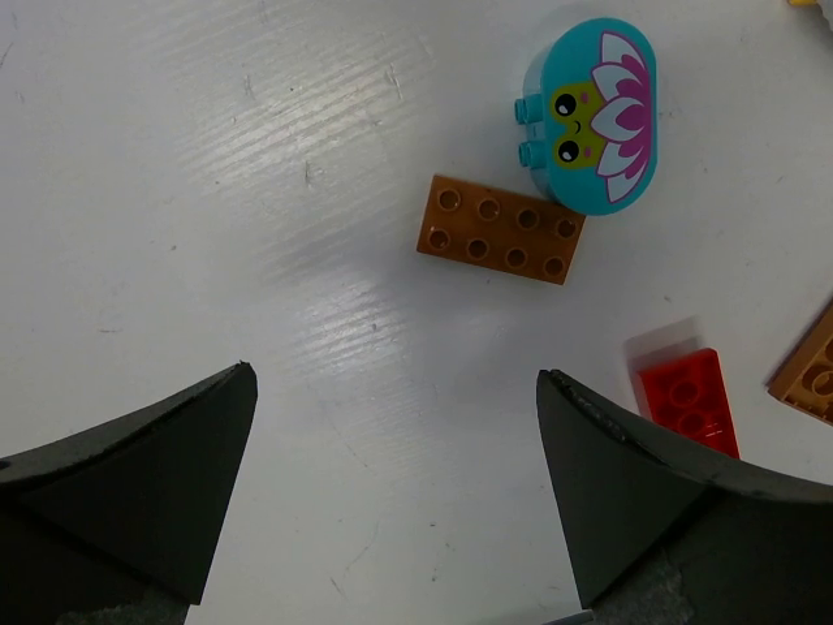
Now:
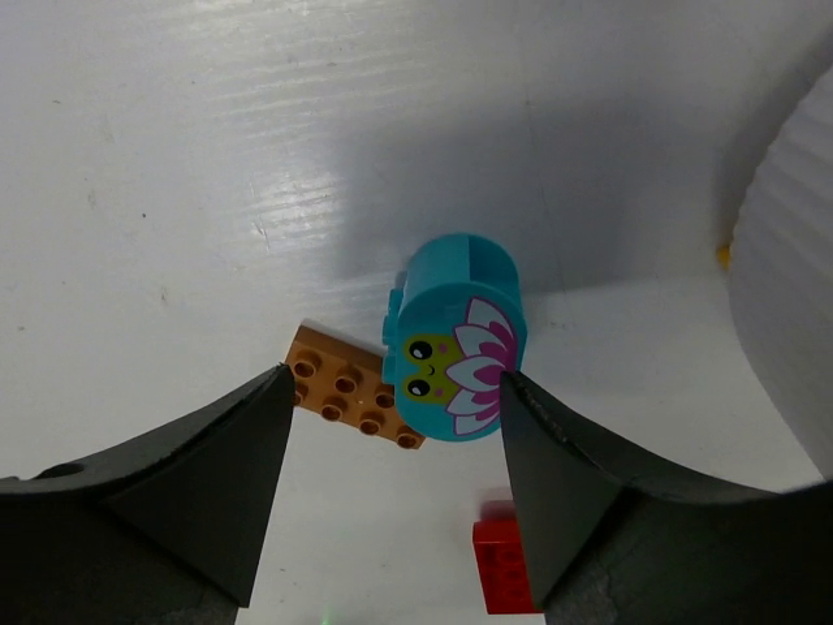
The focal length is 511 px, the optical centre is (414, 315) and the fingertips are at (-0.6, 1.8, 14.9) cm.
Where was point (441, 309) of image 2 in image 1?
[578, 52]
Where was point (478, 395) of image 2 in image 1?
[623, 146]
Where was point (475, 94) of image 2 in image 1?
out of view
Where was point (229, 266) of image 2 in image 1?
[366, 124]
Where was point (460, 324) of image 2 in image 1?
[596, 66]
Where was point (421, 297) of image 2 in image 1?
[558, 44]
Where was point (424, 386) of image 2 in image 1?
[574, 147]
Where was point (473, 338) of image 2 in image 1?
[610, 78]
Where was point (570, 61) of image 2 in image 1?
out of view
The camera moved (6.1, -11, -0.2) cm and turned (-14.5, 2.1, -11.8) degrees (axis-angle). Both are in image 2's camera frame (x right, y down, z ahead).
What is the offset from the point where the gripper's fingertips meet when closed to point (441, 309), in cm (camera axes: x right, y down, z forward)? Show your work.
In image 1: (578, 52)
Lens distortion: small
With the camera's turn undone = (578, 52) rotated by (14.5, -2.1, 11.8) degrees = (657, -86)
Shift in y = -86 - 309 = -395 px
Pixels from centre = -86 - 315 = -401 px
Depth = (focal length · move down - pixels from centre · move ahead) / shift = (511 · (-11) - (-401) · (-0.2)) / (-395) = (-5621 - 80.2) / (-395) = -5701.2 / (-395) = 14.4 cm
Right of the camera = (x - centre x) · depth / focal length = (441 - 414) · 14.4 / 511 = 0.8 cm
Down from the camera = (y - centre y) · depth / focal length = (309 - 315) · 14.4 / 511 = -0.2 cm
Offset = (right, down, depth) - fingertips = (0.8, -0.2, 14.4) - (-0.6, 1.8, 14.9) = (1.4, -2.0, -0.5) cm
Would closing now pinch that exact spot? maybe
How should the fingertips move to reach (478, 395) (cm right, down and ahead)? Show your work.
In image 1: (623, 146)
Lens distortion: small
With the camera's turn undone = (623, 146) rotated by (14.5, -2.1, 11.8) degrees = (671, 43)
Shift in y = 43 - 395 = -352 px
Pixels from centre = 43 - 315 = -272 px
Depth = (focal length · move down - pixels from centre · move ahead) / shift = (511 · (-11) - (-272) · (-0.2)) / (-352) = (-5621 - 54.4) / (-352) = -5675.4 / (-352) = 16.1 cm
Right of the camera = (x - centre x) · depth / focal length = (478 - 414) · 16.1 / 511 = 2.0 cm
Down from the camera = (y - centre y) · depth / focal length = (395 - 315) · 16.1 / 511 = 2.5 cm
Offset = (right, down, depth) - fingertips = (2.0, 2.5, 16.1) - (-0.6, 1.8, 14.9) = (2.6, 0.7, 1.2) cm
Would closing now pinch that exact spot? maybe
